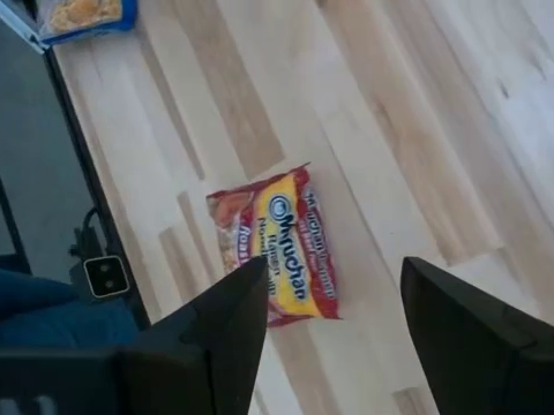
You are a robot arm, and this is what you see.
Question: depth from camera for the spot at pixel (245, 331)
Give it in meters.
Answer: Approx. 0.077 meters

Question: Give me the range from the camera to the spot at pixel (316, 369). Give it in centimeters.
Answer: Approx. 33.9 centimeters

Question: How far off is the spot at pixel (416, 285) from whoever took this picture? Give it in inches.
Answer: Approx. 3.5 inches

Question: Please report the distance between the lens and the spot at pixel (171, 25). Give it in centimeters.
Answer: Approx. 41.0 centimeters

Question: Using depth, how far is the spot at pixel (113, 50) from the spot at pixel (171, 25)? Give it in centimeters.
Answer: Approx. 8.8 centimeters

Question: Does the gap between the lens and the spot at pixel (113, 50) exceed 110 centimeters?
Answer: No

